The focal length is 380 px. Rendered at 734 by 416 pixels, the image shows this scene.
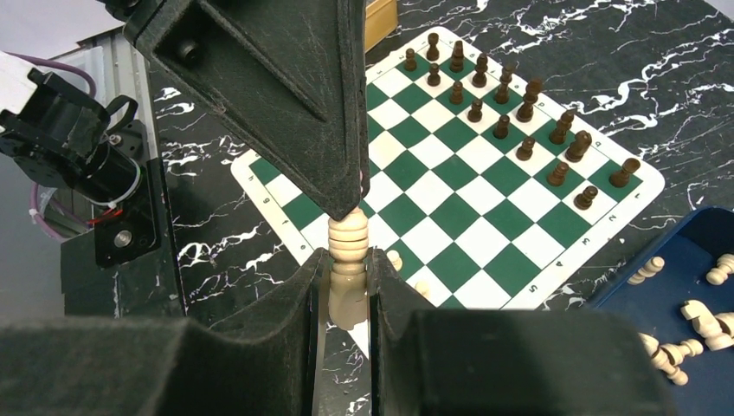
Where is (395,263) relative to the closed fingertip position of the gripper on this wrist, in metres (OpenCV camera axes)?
(0.034, 0.030, 0.203)

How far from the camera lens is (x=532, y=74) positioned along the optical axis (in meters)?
0.448

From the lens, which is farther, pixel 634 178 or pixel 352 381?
pixel 634 178

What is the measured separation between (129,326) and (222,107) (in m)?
0.098

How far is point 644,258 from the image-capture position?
283 millimetres

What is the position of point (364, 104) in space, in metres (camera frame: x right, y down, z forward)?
(-0.001, -0.036, 0.127)

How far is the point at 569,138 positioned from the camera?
1.314 feet

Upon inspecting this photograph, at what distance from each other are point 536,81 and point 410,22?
0.222m

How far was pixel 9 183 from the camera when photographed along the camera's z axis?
475mm

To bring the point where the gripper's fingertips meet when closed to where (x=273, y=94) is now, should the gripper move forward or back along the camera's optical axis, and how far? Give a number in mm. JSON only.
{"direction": "back", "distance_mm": 28}

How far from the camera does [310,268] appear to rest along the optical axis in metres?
0.117

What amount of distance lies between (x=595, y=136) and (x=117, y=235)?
1.749 feet

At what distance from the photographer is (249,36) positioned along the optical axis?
0.369 ft

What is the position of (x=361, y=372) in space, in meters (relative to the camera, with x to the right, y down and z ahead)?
(-0.006, 0.139, 0.325)

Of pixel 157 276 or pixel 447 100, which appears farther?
pixel 447 100

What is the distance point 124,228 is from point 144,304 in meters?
0.097

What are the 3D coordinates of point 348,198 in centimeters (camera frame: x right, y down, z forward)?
(-0.7, -0.5, 13.3)

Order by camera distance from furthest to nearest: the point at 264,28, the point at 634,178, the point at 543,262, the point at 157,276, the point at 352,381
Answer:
1. the point at 157,276
2. the point at 634,178
3. the point at 543,262
4. the point at 352,381
5. the point at 264,28

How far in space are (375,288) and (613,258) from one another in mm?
329

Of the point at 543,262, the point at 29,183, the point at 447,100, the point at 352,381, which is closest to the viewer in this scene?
the point at 352,381

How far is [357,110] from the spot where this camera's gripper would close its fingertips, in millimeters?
57

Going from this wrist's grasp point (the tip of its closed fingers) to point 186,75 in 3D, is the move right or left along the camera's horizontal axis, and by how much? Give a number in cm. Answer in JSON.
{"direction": "left", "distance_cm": 4.7}

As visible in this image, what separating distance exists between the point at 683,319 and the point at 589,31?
354 millimetres

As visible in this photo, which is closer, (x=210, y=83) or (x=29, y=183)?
(x=210, y=83)

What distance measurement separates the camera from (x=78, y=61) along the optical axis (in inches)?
22.63

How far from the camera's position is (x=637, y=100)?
0.413 m

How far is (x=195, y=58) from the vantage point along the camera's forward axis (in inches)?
4.49
